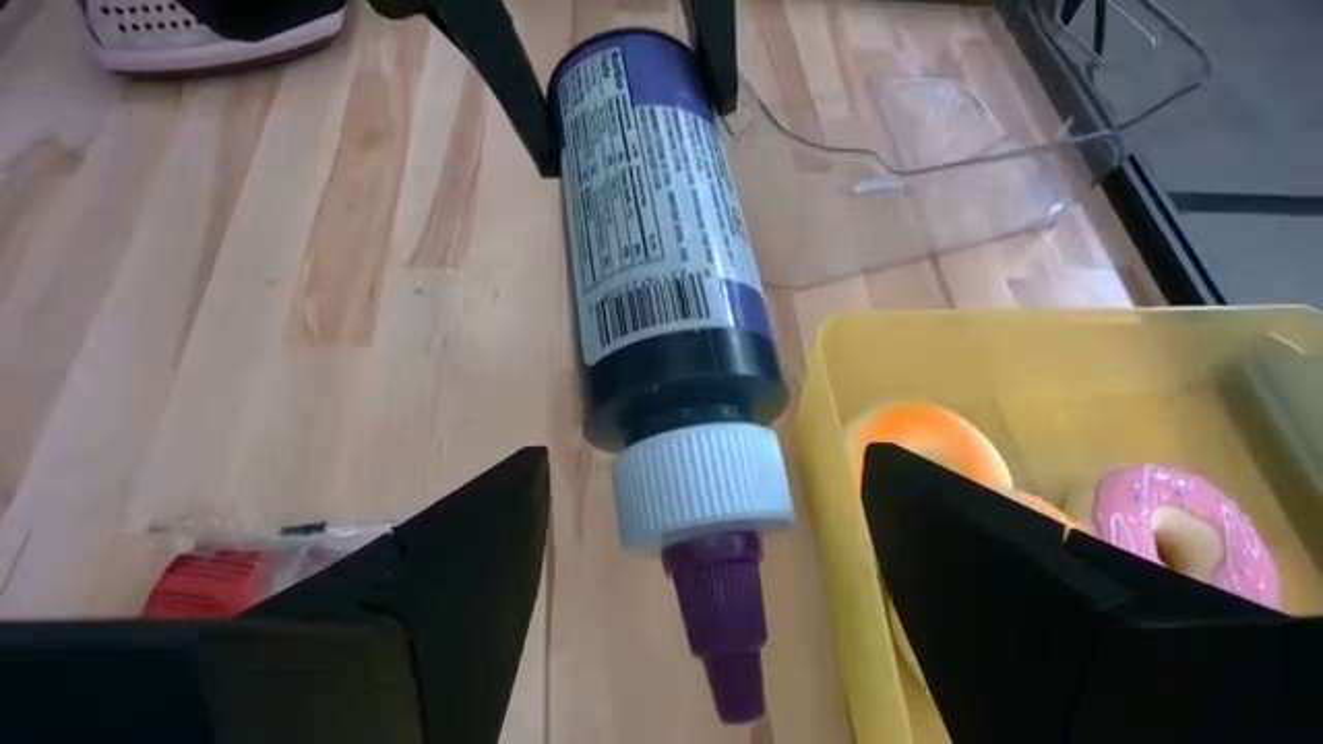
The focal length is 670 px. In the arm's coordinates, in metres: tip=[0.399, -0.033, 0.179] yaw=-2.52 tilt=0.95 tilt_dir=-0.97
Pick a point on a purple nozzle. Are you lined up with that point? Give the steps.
Purple nozzle: at (710, 561)
Going straight down, the gripper lands at: (725, 481)
Gap right in the picture ≈ -0.004 m
Gap up in the picture ≈ -0.016 m
Picture right, in the arm's axes = (cos(yaw), sin(yaw)) = (cos(-2.52), sin(-2.52)) = (-0.813, -0.582)
Picture up, in the arm's axes = (-sin(yaw), cos(yaw)) = (0.582, -0.813)
Move = gap right × picture right + gap up × picture up = -0.004 × (-0.813, -0.582) + (-0.016) × (0.582, -0.813) = (-0.006, 0.015) m
New position = tip + move = (0.399, -0.033) + (-0.006, 0.015) = (0.393, -0.018) m
Distance to move = √((-0.006)² + 0.015²) = 0.016 m
Lined up (within 0.02 m)? 0.016 < 0.02, so yes
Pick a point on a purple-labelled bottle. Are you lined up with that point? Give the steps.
Purple-labelled bottle: at (677, 350)
Going straight down, the gripper lands at: (725, 481)
Gap right in the picture ≈ -0.009 m
Gap up in the picture ≈ 0.011 m
Picture right, in the arm's axes = (cos(yaw), sin(yaw)) = (cos(-2.52), sin(-2.52)) = (-0.813, -0.582)
Picture up, in the arm's axes = (-sin(yaw), cos(yaw)) = (0.582, -0.813)
Move = gap right × picture right + gap up × picture up = -0.009 × (-0.813, -0.582) + 0.011 × (0.582, -0.813) = (0.014, -0.004) m
New position = tip + move = (0.399, -0.033) + (0.014, -0.004) = (0.413, -0.037) m
Distance to move = √(0.014² + (-0.004)²) = 0.015 m
Lined up (within 0.02 m)? 0.015 < 0.02, so yes
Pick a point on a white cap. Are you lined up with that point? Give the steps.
White cap: at (699, 482)
Going straight down, the gripper lands at: (725, 481)
Gap right in the picture ≈ -0.005 m
Gap up in the picture ≈ -0.007 m
Picture right, in the arm's axes = (cos(yaw), sin(yaw)) = (cos(-2.52), sin(-2.52)) = (-0.813, -0.582)
Picture up, in the arm's axes = (-sin(yaw), cos(yaw)) = (0.582, -0.813)
Move = gap right × picture right + gap up × picture up = -0.005 × (-0.813, -0.582) + (-0.007) × (0.582, -0.813) = (0.000, 0.009) m
New position = tip + move = (0.399, -0.033) + (0.000, 0.009) = (0.399, -0.024) m
Distance to move = √(0.000² + 0.009²) = 0.009 m
Lined up (within 0.02 m)? 0.009 < 0.02, so yes
